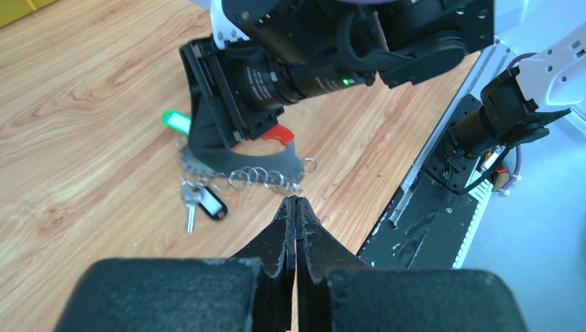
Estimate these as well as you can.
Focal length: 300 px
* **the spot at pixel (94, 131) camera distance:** 32.8 centimetres
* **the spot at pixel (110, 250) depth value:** 29.5 centimetres
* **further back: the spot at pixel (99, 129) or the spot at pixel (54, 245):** The spot at pixel (99, 129)
